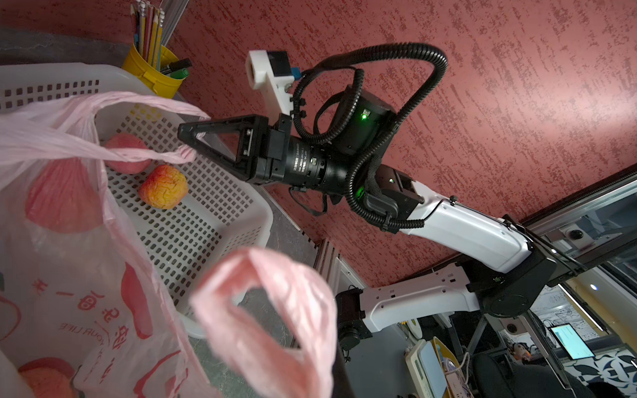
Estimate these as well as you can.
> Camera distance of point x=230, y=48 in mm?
605 mm
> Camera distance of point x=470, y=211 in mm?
302 mm
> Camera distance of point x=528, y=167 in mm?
588 mm
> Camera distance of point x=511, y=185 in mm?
612 mm
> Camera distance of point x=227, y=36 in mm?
594 mm
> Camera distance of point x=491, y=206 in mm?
645 mm
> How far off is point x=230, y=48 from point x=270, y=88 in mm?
472 mm
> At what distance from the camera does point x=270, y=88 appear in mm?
253 mm
